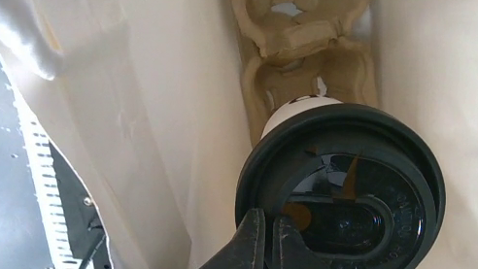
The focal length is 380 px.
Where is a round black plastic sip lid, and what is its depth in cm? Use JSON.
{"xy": [343, 168], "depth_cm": 14.0}
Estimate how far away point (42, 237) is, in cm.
40.2
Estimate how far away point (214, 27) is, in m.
0.242
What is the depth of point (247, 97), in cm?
27.6
